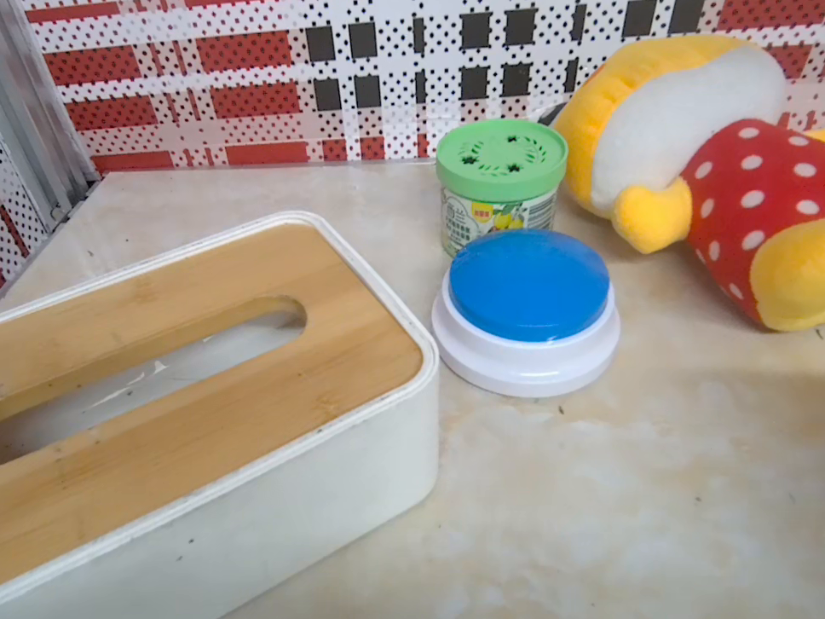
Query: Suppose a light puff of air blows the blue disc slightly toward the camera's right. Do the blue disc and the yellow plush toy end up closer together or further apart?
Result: closer together
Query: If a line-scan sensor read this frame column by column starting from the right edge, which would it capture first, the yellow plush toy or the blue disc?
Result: the yellow plush toy
